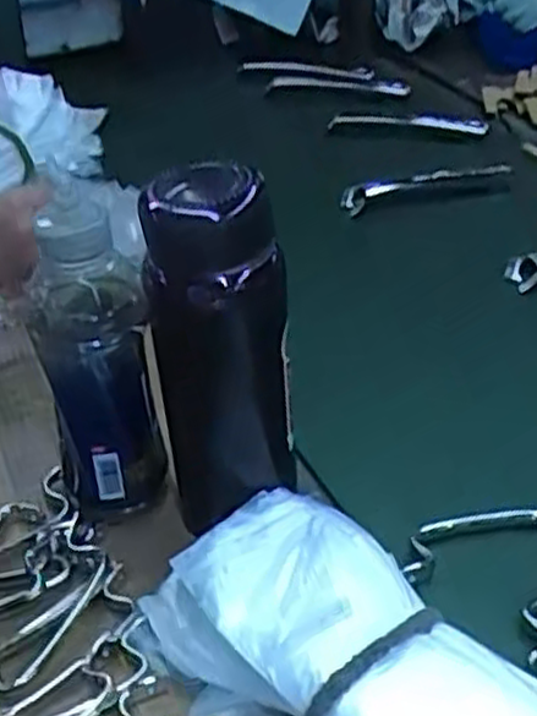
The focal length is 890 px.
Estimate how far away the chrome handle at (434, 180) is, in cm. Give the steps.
Edge pixels: (341, 209), (506, 163)
Real span ≈ 19.0 cm
Span in pixels = sqrt((506 - 341)^2 + (209 - 163)^2) = 171 px
Depth = focal length * real span / span in pixels = 890 * 19.0 / 171 = 98.9 cm
